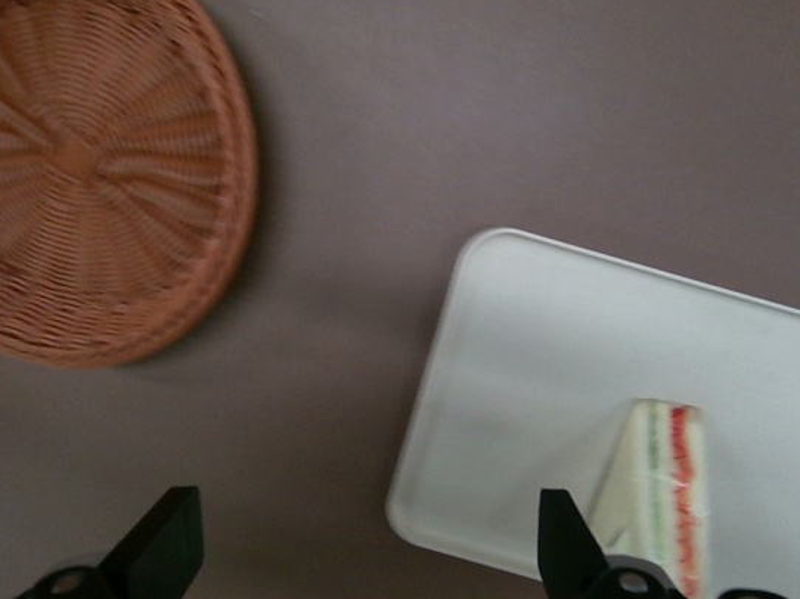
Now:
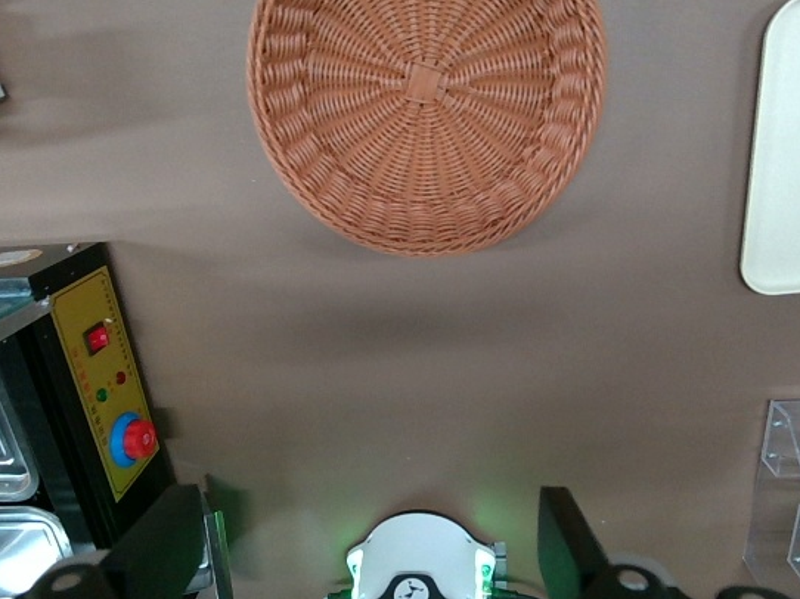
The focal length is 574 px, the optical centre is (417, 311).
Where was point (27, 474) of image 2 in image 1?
out of view
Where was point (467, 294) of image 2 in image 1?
[84, 412]
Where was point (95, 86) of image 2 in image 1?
out of view
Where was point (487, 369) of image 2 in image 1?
[88, 509]
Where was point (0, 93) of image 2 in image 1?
out of view
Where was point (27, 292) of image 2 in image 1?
out of view
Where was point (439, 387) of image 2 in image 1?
[27, 509]
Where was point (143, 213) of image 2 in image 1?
out of view
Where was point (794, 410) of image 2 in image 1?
out of view
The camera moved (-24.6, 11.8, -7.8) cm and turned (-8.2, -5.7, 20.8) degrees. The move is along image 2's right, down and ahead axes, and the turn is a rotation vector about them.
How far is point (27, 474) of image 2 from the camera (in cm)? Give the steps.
Match in image 1: out of view, so can't triangulate
Depth by eye: about 58.2 cm
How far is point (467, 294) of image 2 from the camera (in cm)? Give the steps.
Match in image 1: (84, 412)
Lens distortion: small
Corrected for the turn = (84, 412) rotated by (8.2, 5.7, -20.8) degrees = (201, 421)
Parallax in x = 201 - 467 = -266 px
Pixels from centre = 201 - 417 = -216 px
Depth = (focal length * move right - pixels from centre * move ahead) / parallax = (574 * (-24.6) - (-216) * (-7.8)) / (-266) = (-14120.4 - 1684.8) / (-266) = -15805.2 / (-266) = 59.4 cm
